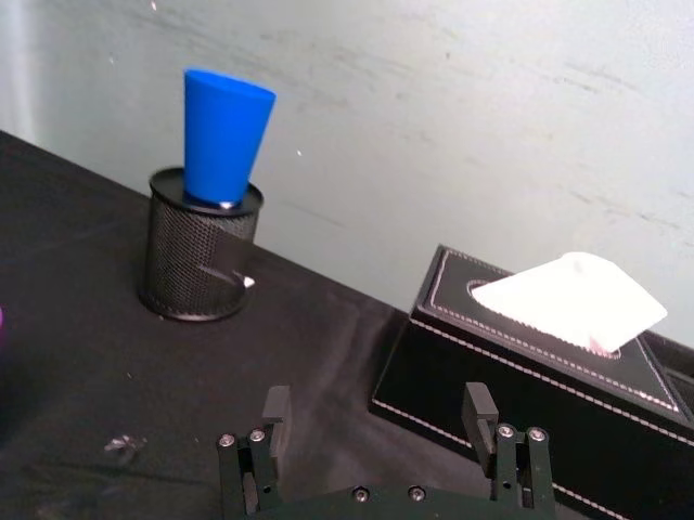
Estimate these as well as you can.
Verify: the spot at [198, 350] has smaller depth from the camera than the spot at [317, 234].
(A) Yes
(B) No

A

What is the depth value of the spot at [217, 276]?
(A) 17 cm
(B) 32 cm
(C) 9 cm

B

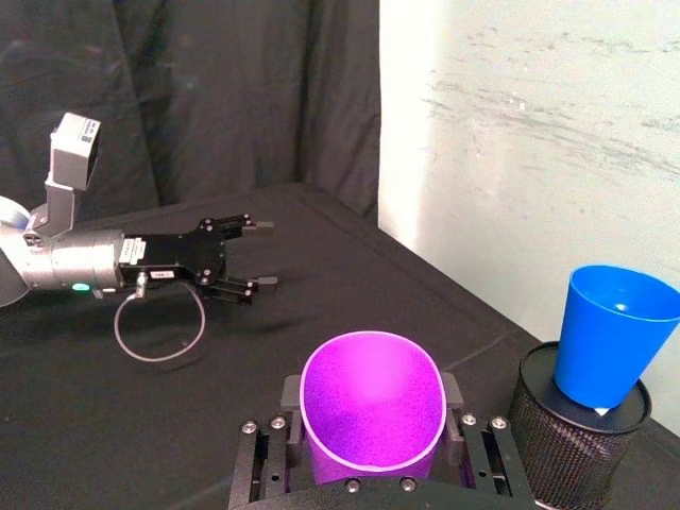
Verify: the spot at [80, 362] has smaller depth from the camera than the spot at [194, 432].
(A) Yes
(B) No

B

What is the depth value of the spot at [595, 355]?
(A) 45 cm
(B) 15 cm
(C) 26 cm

C

